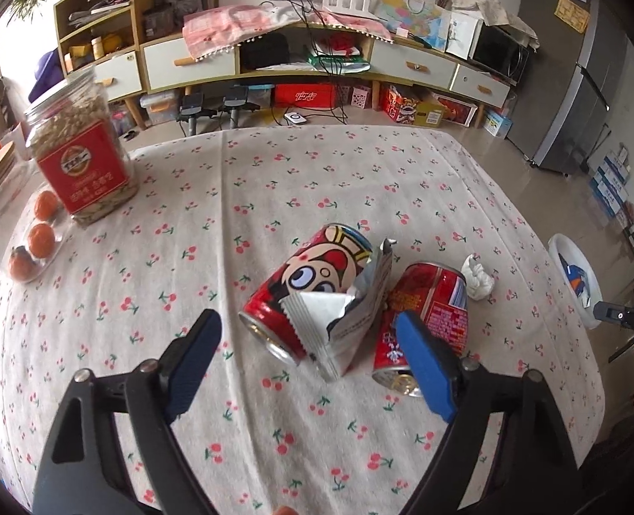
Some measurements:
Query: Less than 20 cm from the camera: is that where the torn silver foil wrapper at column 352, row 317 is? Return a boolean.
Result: True
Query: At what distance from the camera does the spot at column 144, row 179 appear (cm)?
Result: Maybe 23.4 cm.
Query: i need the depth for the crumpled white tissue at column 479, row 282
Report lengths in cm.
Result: 19.3 cm from the camera.
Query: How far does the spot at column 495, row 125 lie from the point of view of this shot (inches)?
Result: 47.5 in, roughly.
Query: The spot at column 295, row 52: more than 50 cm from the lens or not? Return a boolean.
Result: True
